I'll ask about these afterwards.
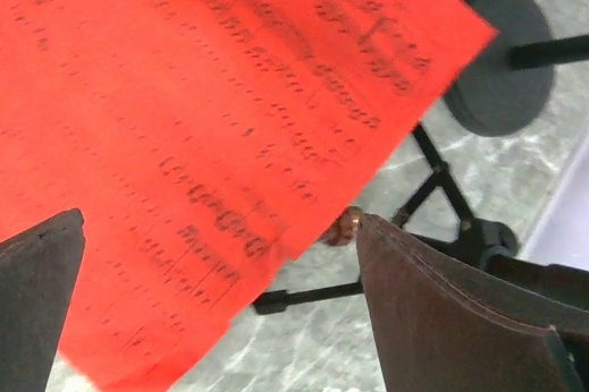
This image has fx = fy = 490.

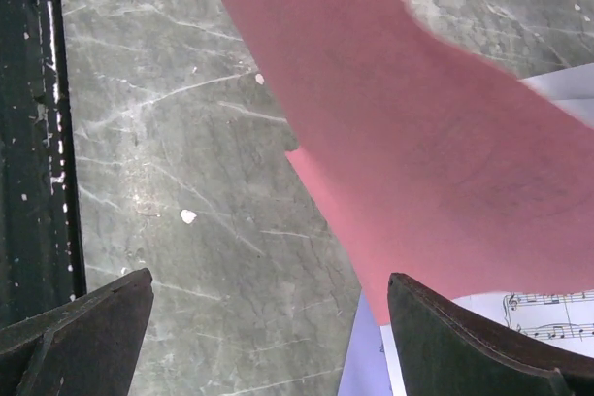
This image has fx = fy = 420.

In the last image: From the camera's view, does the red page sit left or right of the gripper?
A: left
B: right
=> B
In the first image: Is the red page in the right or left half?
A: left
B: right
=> A
